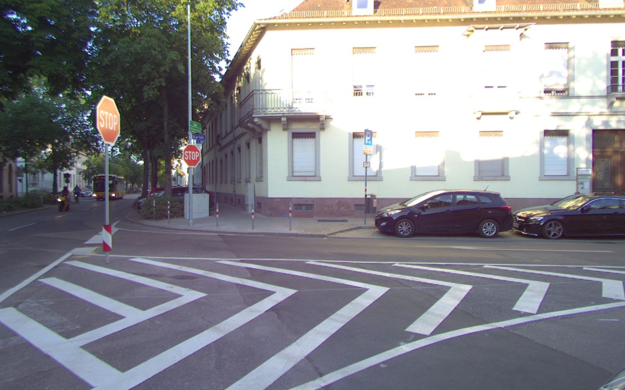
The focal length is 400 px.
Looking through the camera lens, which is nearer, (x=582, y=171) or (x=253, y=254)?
(x=253, y=254)

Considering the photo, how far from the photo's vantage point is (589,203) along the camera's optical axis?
519 inches

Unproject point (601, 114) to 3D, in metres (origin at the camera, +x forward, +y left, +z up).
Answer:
(17.59, -12.04, 3.23)

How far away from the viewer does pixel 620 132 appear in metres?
17.9

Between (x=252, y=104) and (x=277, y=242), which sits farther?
(x=252, y=104)

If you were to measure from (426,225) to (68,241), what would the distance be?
10.8m

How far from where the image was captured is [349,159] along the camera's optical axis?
17.8 meters

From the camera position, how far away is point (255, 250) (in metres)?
9.54

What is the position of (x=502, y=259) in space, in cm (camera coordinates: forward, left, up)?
(866, -391, -129)

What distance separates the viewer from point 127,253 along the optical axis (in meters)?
8.91

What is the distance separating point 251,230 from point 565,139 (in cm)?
1383

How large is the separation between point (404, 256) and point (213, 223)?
8.99 m

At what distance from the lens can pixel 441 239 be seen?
12.2 m

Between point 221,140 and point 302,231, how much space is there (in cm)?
1976

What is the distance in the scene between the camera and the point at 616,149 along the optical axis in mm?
17808

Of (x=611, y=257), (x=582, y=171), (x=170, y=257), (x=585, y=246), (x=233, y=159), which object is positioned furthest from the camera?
(x=233, y=159)

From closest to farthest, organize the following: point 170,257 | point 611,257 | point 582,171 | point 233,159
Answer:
point 170,257 → point 611,257 → point 582,171 → point 233,159

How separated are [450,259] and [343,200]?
934cm

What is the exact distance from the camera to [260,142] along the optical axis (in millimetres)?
19918

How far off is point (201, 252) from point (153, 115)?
14.0 metres

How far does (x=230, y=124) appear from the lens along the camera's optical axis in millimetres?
27473

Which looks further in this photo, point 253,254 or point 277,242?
point 277,242

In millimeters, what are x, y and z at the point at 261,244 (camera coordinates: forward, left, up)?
(10601, 1357, -1255)
